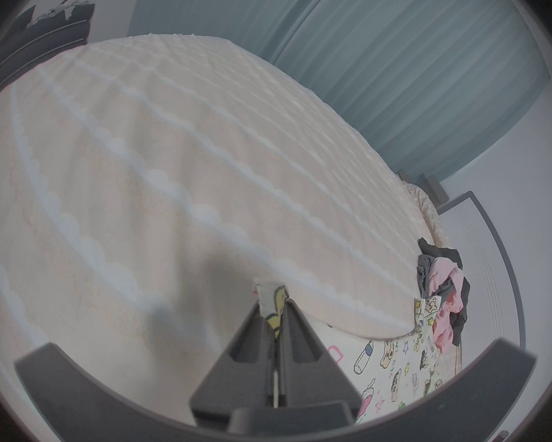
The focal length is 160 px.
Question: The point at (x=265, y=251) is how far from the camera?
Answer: 14.4 cm.

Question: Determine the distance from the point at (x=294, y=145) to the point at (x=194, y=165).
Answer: 18.7 cm.

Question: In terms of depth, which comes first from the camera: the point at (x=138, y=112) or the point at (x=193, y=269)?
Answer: The point at (x=193, y=269).

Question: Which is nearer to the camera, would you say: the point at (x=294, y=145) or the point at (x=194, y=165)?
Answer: The point at (x=194, y=165).

